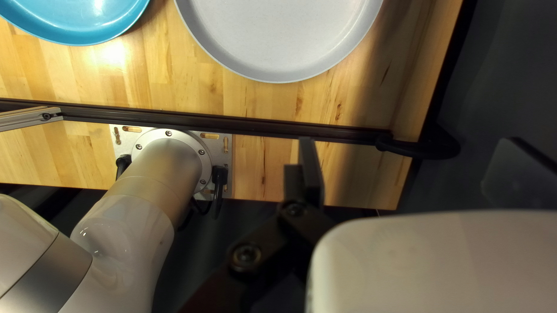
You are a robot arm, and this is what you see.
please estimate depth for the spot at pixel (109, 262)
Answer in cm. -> 26.9 centimeters.
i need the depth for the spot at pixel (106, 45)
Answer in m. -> 0.414 meters.
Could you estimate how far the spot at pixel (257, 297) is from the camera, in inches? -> 3.7 inches.
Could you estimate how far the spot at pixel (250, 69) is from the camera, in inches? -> 16.1 inches.
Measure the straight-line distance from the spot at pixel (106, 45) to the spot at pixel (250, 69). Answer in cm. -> 19.8 centimeters.
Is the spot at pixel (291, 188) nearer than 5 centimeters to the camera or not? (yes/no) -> No.
